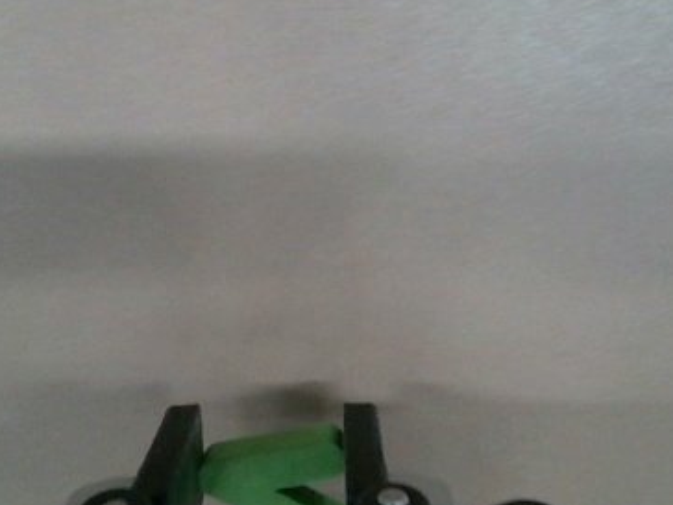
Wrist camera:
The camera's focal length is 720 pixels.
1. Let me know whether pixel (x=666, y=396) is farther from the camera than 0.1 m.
Yep.
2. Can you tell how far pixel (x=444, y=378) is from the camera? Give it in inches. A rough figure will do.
Approximately 7 in.
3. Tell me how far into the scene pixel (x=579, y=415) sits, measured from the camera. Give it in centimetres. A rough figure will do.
Approximately 18 cm.
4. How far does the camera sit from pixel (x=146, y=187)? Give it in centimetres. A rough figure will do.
Approximately 17 cm.
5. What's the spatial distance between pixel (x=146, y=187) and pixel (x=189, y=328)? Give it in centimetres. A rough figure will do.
Approximately 4 cm.
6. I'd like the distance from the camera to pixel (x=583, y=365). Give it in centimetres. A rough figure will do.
Approximately 18 cm.
